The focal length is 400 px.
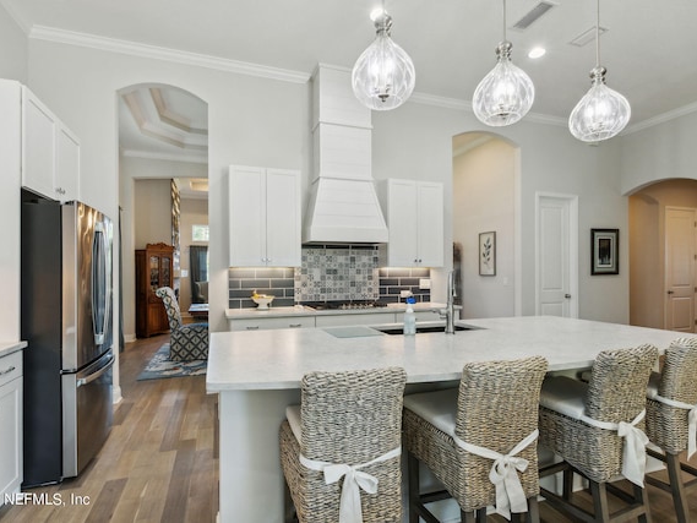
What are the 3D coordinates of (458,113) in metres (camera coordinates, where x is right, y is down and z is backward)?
(1.40, -1.89, -5.12)

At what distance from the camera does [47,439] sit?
7.75 feet

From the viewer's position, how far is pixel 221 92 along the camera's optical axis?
4.15 meters

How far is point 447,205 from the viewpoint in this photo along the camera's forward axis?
5.04m

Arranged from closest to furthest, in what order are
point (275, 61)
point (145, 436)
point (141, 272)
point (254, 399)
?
point (254, 399)
point (145, 436)
point (275, 61)
point (141, 272)

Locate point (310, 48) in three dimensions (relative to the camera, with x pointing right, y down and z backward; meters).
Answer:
(-0.37, -2.06, -3.88)

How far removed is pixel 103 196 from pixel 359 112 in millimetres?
2663

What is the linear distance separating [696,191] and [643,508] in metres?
7.29

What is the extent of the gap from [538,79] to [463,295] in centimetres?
350

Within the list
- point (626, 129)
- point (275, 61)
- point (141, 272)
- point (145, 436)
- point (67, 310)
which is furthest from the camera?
point (141, 272)

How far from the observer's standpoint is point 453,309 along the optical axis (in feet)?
7.99

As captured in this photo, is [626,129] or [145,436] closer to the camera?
[145,436]

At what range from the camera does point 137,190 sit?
7840mm

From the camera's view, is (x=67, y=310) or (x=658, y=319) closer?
(x=67, y=310)

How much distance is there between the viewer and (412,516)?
1.87 m

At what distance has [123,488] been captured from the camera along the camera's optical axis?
2.38 metres

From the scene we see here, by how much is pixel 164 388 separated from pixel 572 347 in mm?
3922

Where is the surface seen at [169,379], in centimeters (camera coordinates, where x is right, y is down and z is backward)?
(-207, 136, -465)

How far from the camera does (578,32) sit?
11.7ft

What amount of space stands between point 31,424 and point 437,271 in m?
4.02

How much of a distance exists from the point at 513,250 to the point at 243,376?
16.3ft

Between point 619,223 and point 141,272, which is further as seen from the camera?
point 141,272

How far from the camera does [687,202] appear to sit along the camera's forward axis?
22.9 feet
